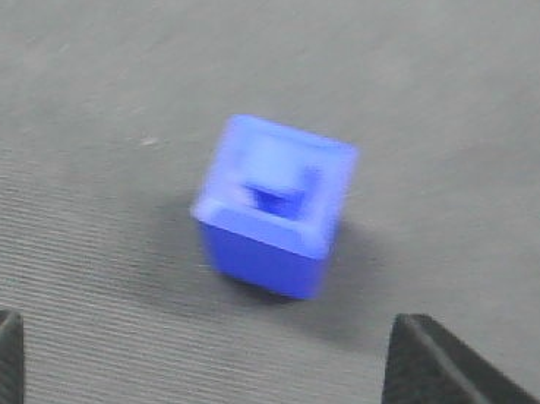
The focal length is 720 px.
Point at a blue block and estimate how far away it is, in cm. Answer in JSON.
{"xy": [267, 207], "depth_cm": 26.0}
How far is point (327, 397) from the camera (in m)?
0.301
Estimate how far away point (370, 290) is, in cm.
31.7
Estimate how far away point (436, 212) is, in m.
0.329
